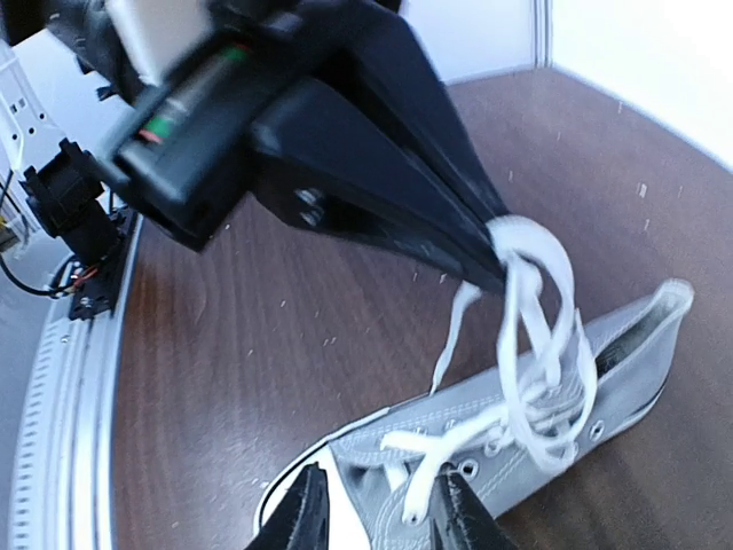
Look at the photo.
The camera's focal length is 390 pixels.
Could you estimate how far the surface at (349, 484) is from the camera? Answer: 6.3 inches
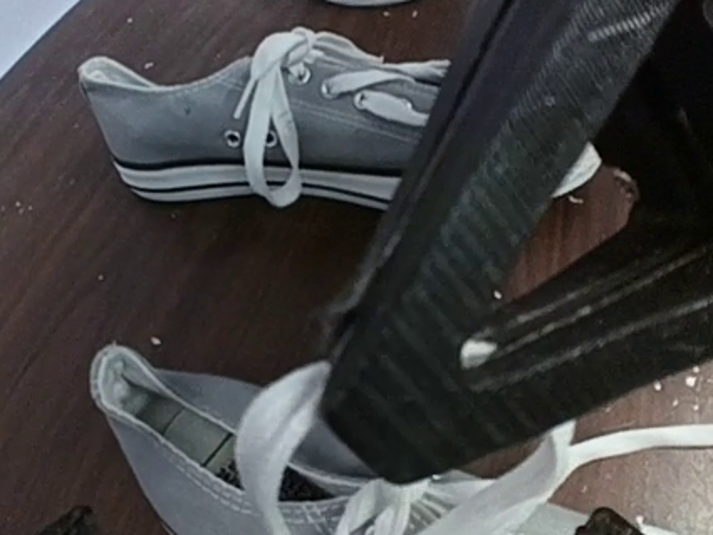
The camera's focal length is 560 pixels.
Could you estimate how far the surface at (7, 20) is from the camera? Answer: 16.0 inches
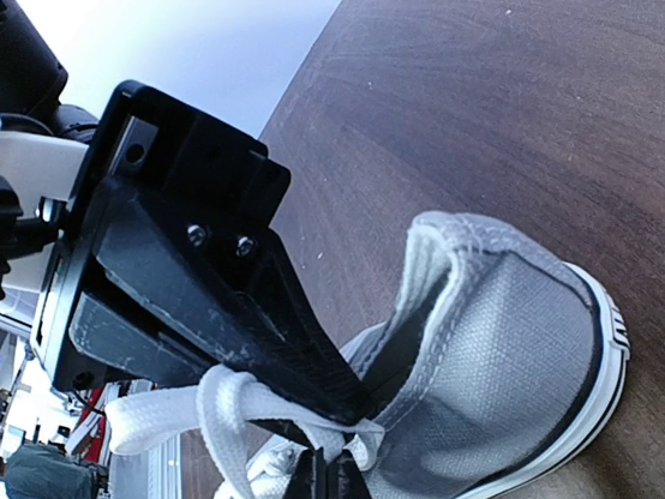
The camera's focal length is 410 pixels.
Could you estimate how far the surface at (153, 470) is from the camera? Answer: 17.7 inches
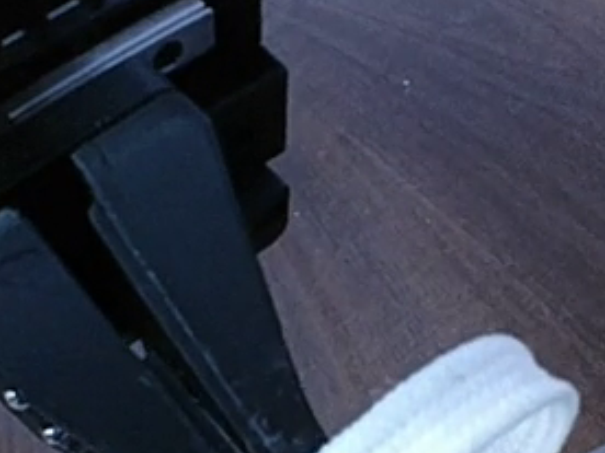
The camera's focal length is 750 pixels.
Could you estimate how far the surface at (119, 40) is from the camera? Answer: 4.6 inches
